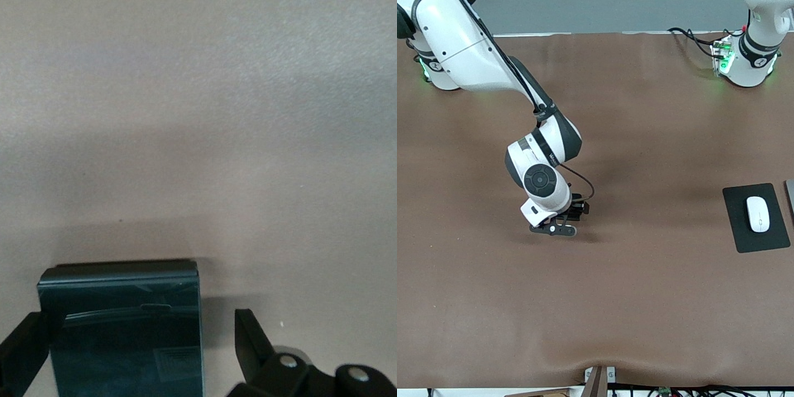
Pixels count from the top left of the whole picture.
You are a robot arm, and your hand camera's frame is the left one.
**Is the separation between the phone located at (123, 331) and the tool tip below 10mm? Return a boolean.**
False

